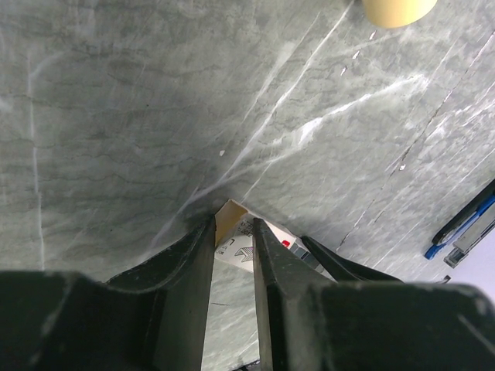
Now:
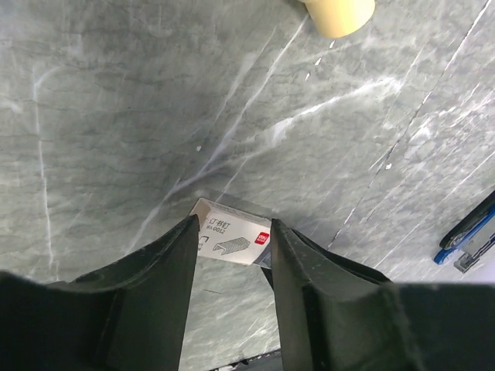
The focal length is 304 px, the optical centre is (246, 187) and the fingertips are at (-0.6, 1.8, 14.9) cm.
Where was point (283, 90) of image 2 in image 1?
[317, 87]
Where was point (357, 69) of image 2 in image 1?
[391, 65]
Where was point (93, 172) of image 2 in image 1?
[100, 184]
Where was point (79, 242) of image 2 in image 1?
[78, 264]
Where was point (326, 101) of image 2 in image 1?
[356, 99]
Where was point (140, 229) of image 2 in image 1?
[149, 246]
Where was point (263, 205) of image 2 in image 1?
[280, 213]
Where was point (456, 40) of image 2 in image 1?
[485, 35]
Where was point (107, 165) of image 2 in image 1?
[117, 175]
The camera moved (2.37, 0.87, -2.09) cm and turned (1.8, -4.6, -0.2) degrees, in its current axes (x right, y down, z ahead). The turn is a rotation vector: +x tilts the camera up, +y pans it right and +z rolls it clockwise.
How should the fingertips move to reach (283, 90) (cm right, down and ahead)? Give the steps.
In image 1: (317, 87)
Lens distortion: small
Without the rotation = (317, 87) rotated by (-1.8, 4.6, 0.2) degrees = (343, 96)
Shift in x = 343 - 283 = 60 px
Pixels from centre = 343 - 246 = 97 px
Depth = (focal length · move right - pixels from centre · move ahead) / shift = (304 · 2.37 - 97 · (-2.09)) / 60 = (720.48 - (-202.73)) / 60 = 923.21 / 60 = 15.4 cm
Right of the camera = (x - centre x) · depth / focal length = (283 - 246) · 15.4 / 304 = 1.9 cm
Down from the camera = (y - centre y) · depth / focal length = (90 - 187) · 15.4 / 304 = -4.9 cm
From the fingertips = (right, down, depth) - fingertips = (1.9, -4.9, 15.4) - (-0.6, 1.8, 14.9) = (2.5, -6.7, 0.5) cm
Between the fingers? no
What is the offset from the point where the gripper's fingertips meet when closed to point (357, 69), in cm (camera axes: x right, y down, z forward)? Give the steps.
In image 1: (391, 65)
Lens distortion: small
Without the rotation = (391, 65) rotated by (-1.8, 4.6, 0.2) degrees = (421, 72)
Shift in x = 421 - 357 = 64 px
Pixels from centre = 421 - 246 = 175 px
Depth = (focal length · move right - pixels from centre · move ahead) / shift = (304 · 2.37 - 175 · (-2.09)) / 64 = (720.48 - (-365.75)) / 64 = 1086.23 / 64 = 17.0 cm
Right of the camera = (x - centre x) · depth / focal length = (357 - 246) · 17.0 / 304 = 6.2 cm
Down from the camera = (y - centre y) · depth / focal length = (69 - 187) · 17.0 / 304 = -6.6 cm
From the fingertips = (right, down, depth) - fingertips = (6.2, -6.6, 17.0) - (-0.6, 1.8, 14.9) = (6.8, -8.4, 2.1) cm
Between the fingers? no
